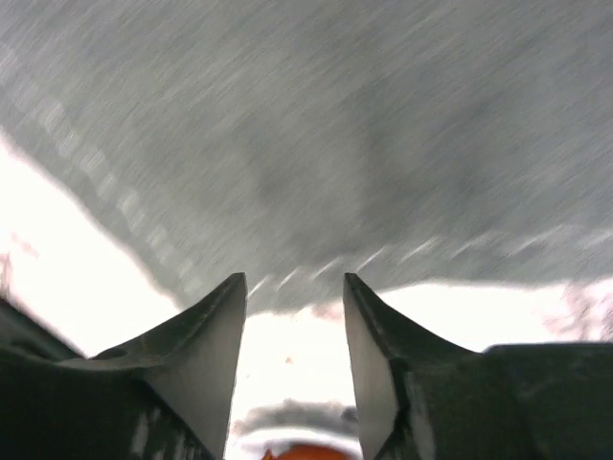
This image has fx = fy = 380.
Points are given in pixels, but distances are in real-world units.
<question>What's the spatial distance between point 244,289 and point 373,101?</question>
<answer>8.2cm.</answer>
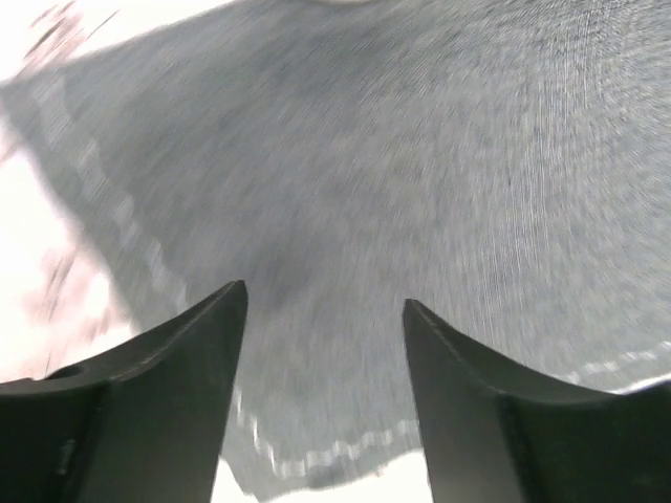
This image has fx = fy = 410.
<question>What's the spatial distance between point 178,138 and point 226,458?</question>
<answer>18.3cm.</answer>
